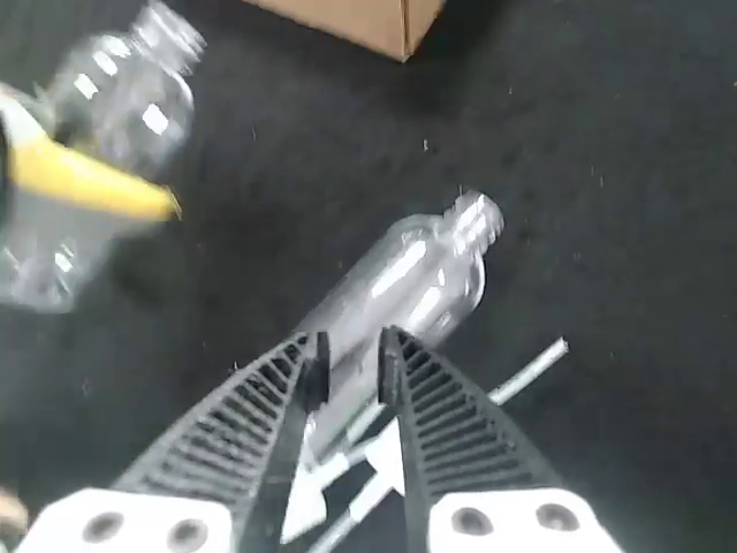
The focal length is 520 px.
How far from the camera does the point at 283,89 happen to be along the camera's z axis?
235mm

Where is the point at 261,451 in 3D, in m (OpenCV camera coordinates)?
(-0.021, 0.031, 0.092)

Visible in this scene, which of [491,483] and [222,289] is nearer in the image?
[491,483]

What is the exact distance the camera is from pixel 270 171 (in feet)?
0.735

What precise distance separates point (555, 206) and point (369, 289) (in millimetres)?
81

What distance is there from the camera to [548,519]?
0.077 meters

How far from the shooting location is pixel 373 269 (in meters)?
0.199

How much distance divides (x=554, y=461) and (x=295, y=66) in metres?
0.197

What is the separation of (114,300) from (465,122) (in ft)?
0.538

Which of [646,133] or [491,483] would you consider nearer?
[491,483]

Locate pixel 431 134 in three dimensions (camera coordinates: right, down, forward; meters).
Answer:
(0.023, -0.060, 0.220)

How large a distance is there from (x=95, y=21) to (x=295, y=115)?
12.5cm

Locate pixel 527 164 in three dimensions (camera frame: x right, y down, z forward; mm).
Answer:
(61, -46, 211)

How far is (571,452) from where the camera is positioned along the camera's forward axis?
18.2 centimetres

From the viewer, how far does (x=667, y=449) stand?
0.180m

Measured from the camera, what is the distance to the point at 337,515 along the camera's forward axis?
7.39 inches

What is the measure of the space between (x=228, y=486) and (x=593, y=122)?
7.71 inches

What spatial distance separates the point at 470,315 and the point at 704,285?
84 millimetres

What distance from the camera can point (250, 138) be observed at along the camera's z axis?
23.0 centimetres

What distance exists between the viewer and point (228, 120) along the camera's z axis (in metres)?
0.234
